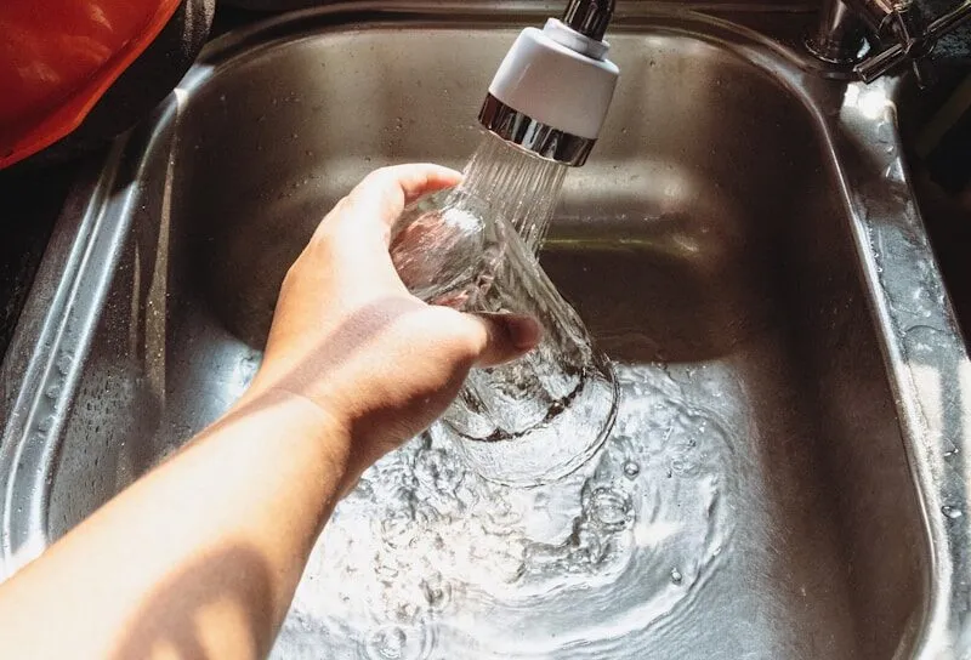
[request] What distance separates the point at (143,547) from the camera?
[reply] approx. 35.5 centimeters
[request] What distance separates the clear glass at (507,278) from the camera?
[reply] approx. 48.7 centimeters
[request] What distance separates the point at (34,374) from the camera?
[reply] approx. 45.3 centimeters
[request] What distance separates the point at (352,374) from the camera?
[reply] approx. 40.1 centimeters
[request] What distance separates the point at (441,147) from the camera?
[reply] approx. 63.5 centimeters
